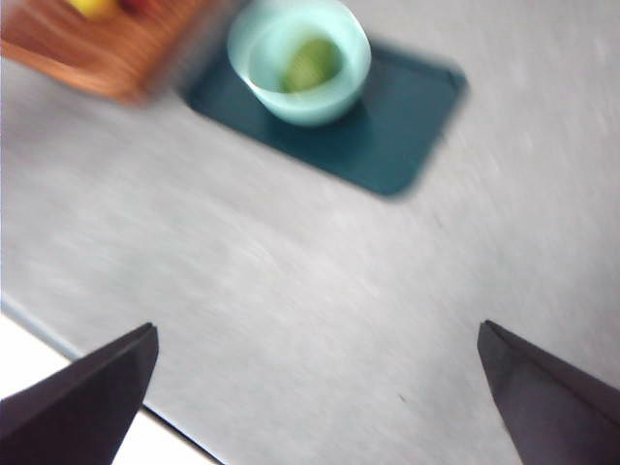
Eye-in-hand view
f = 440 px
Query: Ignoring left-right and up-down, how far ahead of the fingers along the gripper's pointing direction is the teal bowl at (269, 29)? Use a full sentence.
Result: The along-axis distance from the fingertips to the teal bowl at (269, 29) works out to 14.2 inches.
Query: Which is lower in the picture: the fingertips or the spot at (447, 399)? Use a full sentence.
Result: The spot at (447, 399) is lower in the picture.
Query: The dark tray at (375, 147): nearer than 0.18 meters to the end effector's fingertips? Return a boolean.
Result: False
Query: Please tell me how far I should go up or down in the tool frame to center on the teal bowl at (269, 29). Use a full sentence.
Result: The gripper's vertical error to the teal bowl at (269, 29), expressed in its own frame, is 4.0 inches up.
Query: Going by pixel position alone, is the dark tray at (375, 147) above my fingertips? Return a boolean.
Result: True.
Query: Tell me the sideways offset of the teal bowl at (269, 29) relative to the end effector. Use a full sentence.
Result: The lateral shift required before the jaws line up with the teal bowl at (269, 29) is 1.8 inches left.
